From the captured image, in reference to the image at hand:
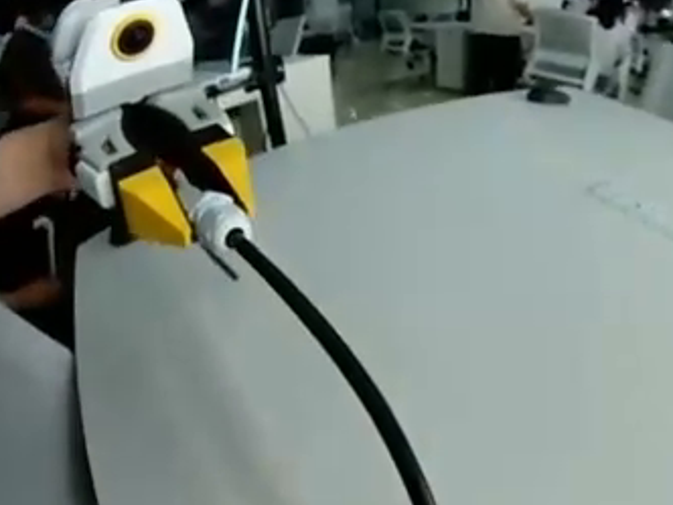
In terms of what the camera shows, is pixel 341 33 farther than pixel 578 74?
Yes

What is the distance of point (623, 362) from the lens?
23.9 cm

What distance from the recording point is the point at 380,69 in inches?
180.24

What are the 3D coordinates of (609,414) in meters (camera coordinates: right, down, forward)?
(0.164, 0.092, 0.207)

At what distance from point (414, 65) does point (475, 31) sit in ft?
3.736

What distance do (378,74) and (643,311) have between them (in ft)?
15.691

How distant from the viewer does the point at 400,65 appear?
4444mm

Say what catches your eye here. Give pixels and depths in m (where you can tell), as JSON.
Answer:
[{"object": "gland", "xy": [226, 230], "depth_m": 0.163}, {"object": "cable", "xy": [353, 370]}]

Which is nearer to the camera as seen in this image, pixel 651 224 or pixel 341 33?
pixel 651 224

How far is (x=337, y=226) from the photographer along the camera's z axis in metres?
0.451

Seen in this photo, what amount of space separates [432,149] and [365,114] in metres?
3.042

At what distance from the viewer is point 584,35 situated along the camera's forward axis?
2.166 m

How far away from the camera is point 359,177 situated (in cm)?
55.5

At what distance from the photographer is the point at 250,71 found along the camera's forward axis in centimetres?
65.2

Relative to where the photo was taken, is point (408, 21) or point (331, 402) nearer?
point (331, 402)

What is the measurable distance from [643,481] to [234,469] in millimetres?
242

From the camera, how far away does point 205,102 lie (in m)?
0.239

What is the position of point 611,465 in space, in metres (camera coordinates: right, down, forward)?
(0.150, 0.112, 0.179)
